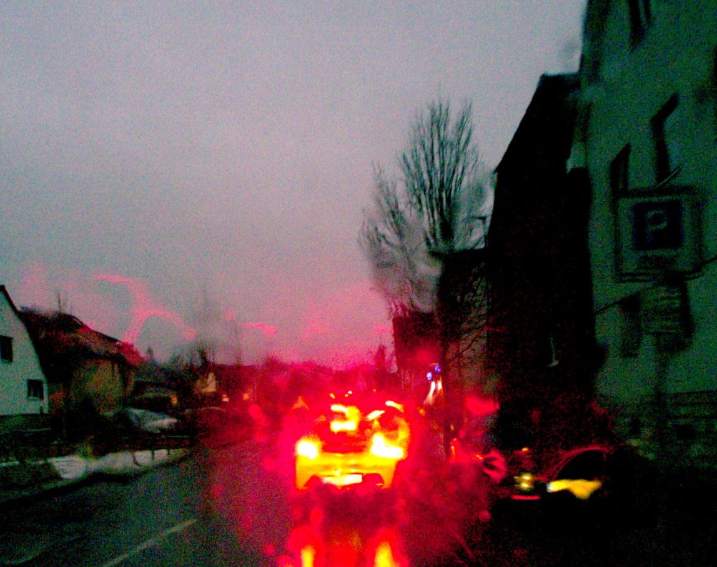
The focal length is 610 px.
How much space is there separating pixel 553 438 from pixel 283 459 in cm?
415

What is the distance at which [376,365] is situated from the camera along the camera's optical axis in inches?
1644

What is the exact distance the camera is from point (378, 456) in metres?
9.26

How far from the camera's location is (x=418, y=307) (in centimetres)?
1369

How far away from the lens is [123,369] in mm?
60673

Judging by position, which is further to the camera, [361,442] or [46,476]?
[46,476]

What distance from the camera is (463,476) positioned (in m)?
9.39

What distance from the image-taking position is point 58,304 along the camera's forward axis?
23652 millimetres

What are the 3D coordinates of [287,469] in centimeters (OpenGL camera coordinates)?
(-115, -286, -911)

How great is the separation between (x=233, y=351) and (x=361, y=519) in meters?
27.8

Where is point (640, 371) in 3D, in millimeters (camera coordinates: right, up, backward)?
(5386, -1712, -11843)

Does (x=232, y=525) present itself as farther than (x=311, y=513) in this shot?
No

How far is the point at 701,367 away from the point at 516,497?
175 inches

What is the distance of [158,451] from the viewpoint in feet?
69.5

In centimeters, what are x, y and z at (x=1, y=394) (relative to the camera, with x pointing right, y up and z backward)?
(-2123, -636, -3428)

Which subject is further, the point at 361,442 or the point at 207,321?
the point at 207,321

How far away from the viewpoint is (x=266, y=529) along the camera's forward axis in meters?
7.38

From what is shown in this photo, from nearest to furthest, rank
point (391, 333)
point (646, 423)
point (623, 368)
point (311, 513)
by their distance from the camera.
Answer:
point (311, 513)
point (646, 423)
point (623, 368)
point (391, 333)

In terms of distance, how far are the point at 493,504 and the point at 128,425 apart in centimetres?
1849

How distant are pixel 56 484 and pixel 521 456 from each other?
937 centimetres

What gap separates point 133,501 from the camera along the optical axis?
9973mm

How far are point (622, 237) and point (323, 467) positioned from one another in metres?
5.29

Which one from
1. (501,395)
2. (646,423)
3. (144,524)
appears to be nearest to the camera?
(144,524)
